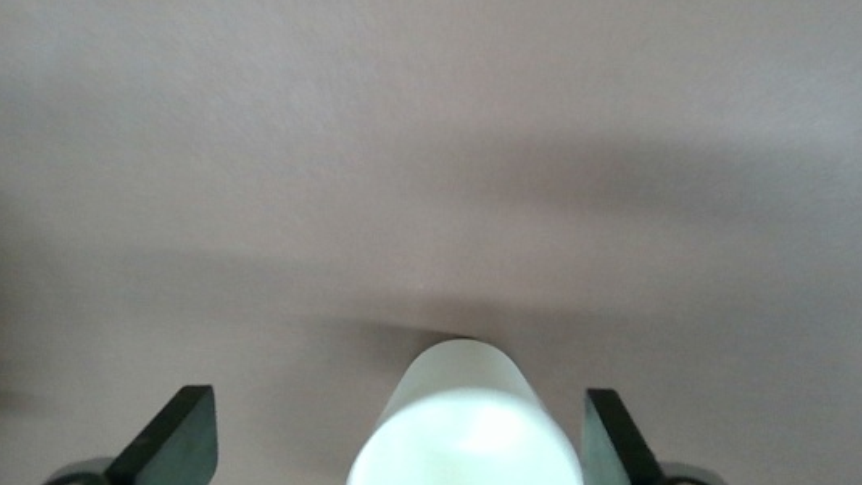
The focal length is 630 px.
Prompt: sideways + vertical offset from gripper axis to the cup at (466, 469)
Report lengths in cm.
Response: Right: 1.9 centimetres and down: 3.4 centimetres

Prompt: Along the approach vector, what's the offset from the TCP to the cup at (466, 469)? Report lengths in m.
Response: 0.036 metres

